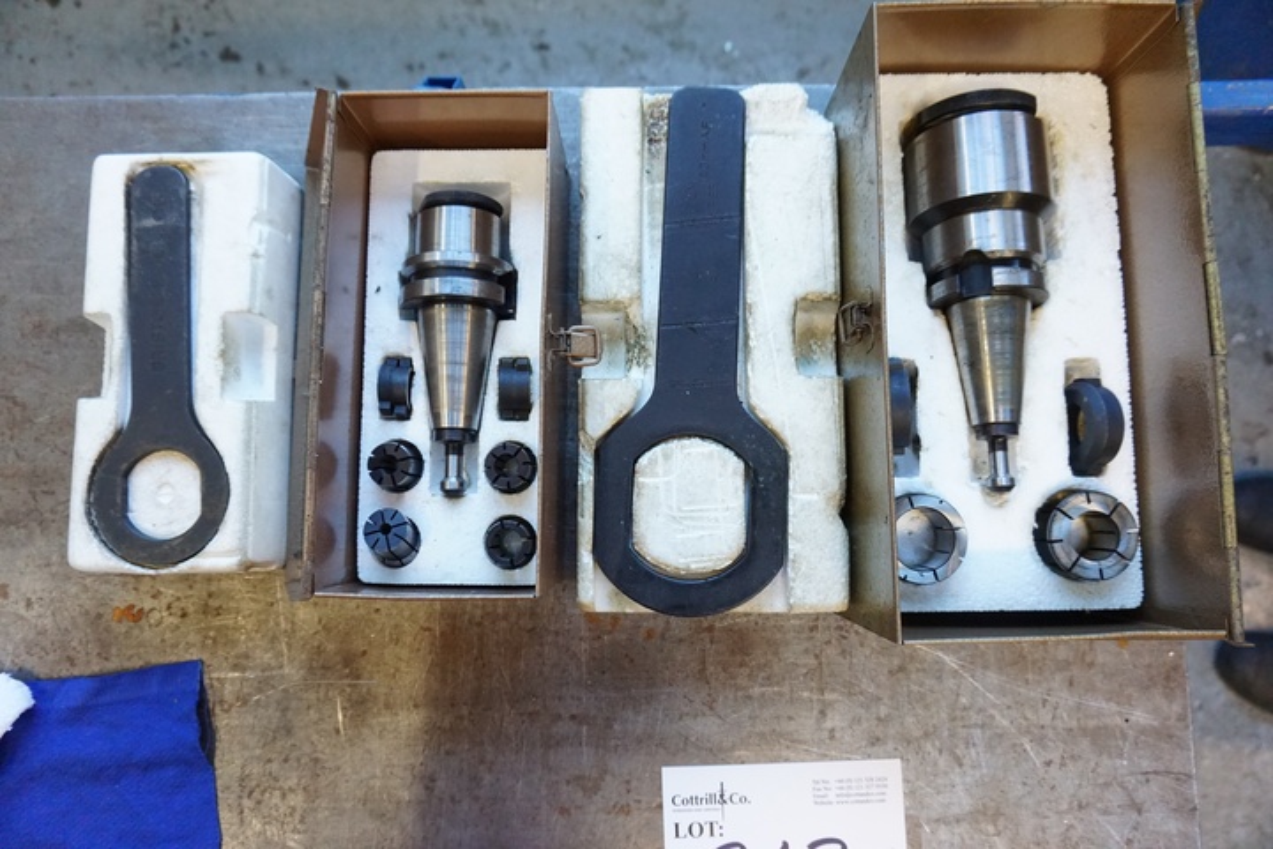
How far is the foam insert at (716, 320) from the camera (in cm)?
51.9
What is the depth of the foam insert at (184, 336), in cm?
52.3
